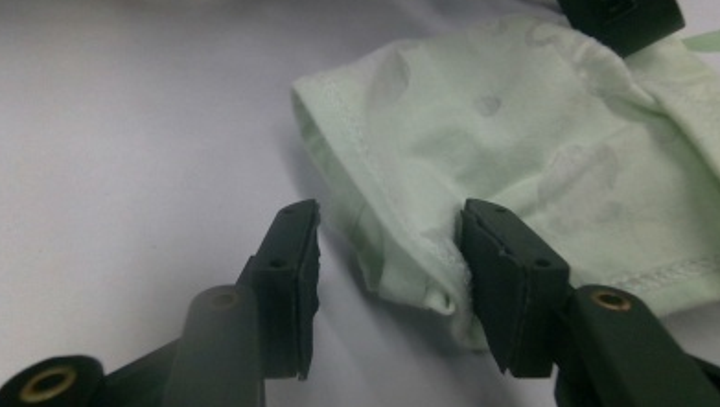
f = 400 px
Estimate how far from the lens the point at (258, 232) is. Answer in millimetres.
Answer:
122 mm
From the camera's point of view, which is nearer: the point at (30, 78) or the point at (260, 212)?
Answer:
The point at (260, 212)
What is the depth value of the point at (2, 78) (millimetres)?
Answer:
163 mm
Which one is less deep in the scene, the point at (415, 337) or the point at (50, 172)?
Answer:
The point at (415, 337)
Work out how far the point at (562, 218) is from the camera's viewpoint. Answer in millimetres.
Answer:
92 mm
